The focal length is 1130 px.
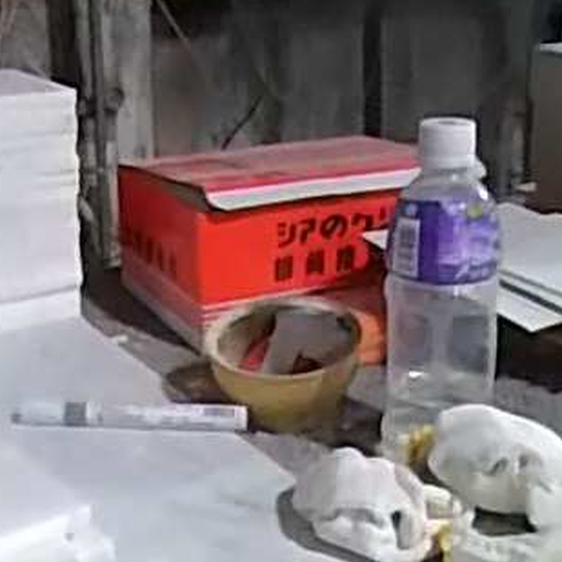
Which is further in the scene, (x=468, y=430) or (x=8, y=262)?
(x=8, y=262)

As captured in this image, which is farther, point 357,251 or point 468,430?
point 357,251

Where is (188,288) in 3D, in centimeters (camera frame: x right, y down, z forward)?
(-7.0, 0.5, 85.1)

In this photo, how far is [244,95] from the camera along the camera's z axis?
2.82m

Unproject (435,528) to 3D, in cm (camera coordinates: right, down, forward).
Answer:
(7.6, 12.2, 56.5)

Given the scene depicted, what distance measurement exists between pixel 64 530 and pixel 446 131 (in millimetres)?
291

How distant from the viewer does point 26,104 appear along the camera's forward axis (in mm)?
836

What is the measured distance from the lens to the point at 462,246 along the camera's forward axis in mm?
602

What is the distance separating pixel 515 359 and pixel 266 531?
0.24 metres

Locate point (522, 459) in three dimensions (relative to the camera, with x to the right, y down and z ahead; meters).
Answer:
(0.117, 0.086, 0.554)

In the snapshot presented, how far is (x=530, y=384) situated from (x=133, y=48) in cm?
212.1

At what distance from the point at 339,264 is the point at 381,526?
0.34m

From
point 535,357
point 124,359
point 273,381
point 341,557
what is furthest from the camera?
point 124,359

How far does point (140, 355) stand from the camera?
0.84 metres

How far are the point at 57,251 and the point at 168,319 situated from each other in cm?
10.3

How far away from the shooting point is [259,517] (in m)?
0.61

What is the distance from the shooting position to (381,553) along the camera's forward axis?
21.99 inches

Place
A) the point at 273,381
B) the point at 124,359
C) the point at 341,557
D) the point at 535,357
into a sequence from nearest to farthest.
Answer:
the point at 341,557 < the point at 273,381 < the point at 535,357 < the point at 124,359

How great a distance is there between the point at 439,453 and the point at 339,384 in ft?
0.47

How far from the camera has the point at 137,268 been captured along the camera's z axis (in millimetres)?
955

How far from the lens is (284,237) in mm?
840

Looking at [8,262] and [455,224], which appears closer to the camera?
[455,224]

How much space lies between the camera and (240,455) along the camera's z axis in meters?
0.69
